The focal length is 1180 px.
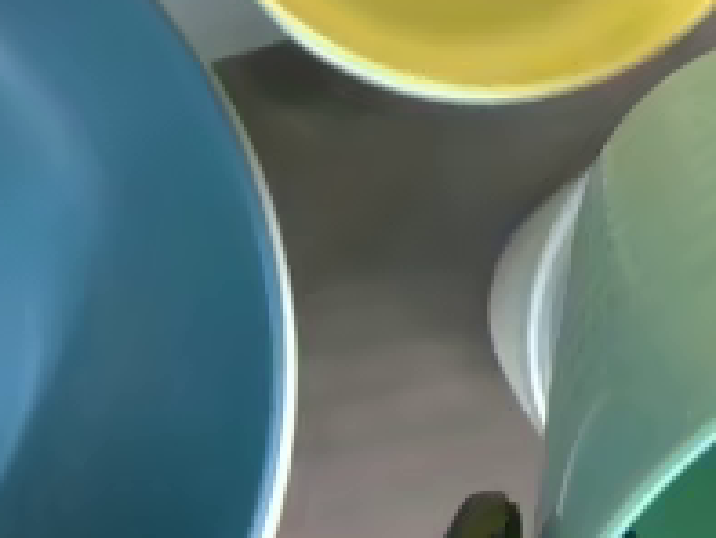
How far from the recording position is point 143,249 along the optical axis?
9.44 inches

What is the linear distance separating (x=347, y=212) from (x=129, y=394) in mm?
67

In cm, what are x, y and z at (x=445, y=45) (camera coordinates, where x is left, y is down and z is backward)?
(-1.8, -4.7, -24.3)

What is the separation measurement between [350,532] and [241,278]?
90 mm

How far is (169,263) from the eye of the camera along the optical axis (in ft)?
0.771

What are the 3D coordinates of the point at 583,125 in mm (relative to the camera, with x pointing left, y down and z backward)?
(-56, -35, -285)

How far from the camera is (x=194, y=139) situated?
0.219 meters

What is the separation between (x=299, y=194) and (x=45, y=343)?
65 mm

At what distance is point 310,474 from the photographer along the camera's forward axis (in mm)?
283

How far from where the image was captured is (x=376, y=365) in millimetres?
283

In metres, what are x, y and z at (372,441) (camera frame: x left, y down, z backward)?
(-0.005, 0.040, -0.284)

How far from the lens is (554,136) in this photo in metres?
0.285

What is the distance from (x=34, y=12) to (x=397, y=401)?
0.392 ft

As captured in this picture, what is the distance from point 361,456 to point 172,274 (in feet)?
0.243

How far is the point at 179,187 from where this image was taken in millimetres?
226

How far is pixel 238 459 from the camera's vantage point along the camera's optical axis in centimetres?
22.1

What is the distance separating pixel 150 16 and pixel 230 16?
6.8cm

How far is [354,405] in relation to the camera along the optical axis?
283 millimetres
